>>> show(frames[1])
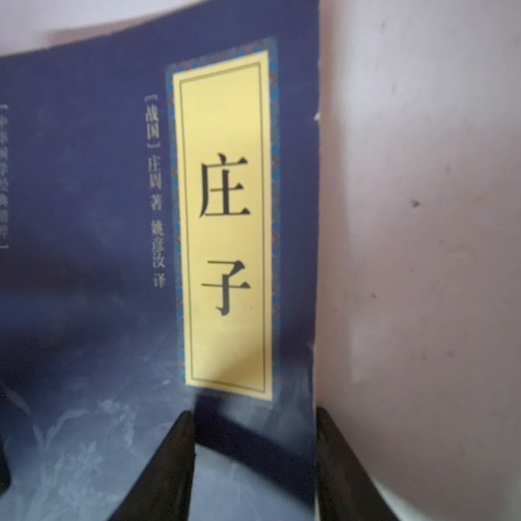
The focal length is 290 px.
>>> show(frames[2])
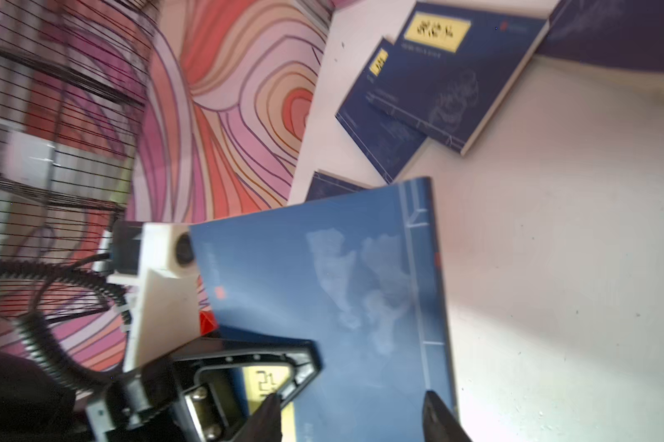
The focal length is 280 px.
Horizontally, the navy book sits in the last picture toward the right.
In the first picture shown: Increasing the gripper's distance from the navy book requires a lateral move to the right.
